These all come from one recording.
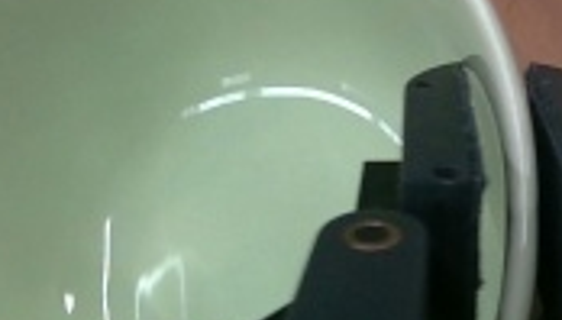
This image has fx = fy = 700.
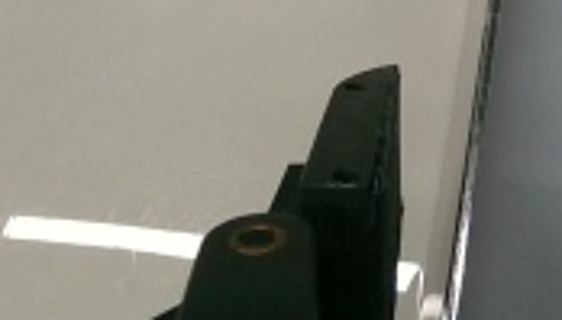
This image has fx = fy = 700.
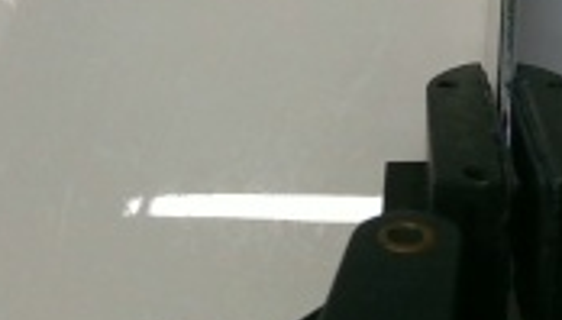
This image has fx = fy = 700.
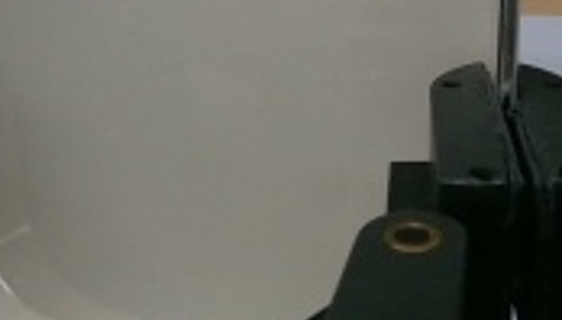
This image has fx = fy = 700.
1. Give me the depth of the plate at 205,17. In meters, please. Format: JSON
{"result_m": 0.174}
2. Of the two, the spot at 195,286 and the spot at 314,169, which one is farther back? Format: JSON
{"result": "spot at 195,286"}
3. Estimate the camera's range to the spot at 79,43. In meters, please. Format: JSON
{"result_m": 0.193}
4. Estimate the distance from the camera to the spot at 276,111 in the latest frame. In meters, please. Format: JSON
{"result_m": 0.168}
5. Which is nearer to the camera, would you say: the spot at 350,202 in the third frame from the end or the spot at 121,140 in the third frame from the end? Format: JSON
{"result": "spot at 350,202 in the third frame from the end"}
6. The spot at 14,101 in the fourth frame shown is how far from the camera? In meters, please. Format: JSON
{"result_m": 0.206}
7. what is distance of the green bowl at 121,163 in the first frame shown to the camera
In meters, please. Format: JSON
{"result_m": 0.179}
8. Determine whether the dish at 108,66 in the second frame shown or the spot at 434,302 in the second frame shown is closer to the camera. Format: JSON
{"result": "spot at 434,302 in the second frame shown"}
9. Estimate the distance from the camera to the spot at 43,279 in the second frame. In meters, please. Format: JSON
{"result_m": 0.154}
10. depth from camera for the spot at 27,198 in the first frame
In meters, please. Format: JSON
{"result_m": 0.174}
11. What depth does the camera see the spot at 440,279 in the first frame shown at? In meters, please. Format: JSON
{"result_m": 0.075}
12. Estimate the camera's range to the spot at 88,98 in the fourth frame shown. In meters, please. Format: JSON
{"result_m": 0.196}
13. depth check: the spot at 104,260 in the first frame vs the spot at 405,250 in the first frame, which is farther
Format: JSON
{"result": "spot at 104,260 in the first frame"}
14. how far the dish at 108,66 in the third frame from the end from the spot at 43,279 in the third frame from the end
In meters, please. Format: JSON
{"result_m": 0.048}
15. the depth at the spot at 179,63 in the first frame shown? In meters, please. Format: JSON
{"result_m": 0.171}
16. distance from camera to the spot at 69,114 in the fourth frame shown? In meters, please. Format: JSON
{"result_m": 0.201}
